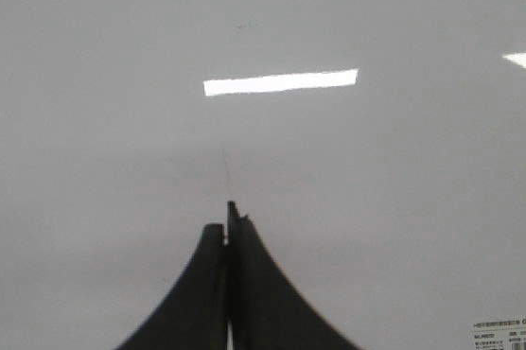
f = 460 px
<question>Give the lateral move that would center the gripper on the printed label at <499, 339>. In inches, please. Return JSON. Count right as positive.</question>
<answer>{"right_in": 6.6}</answer>
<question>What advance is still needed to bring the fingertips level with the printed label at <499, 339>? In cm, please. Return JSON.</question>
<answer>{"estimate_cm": 13.1}</answer>
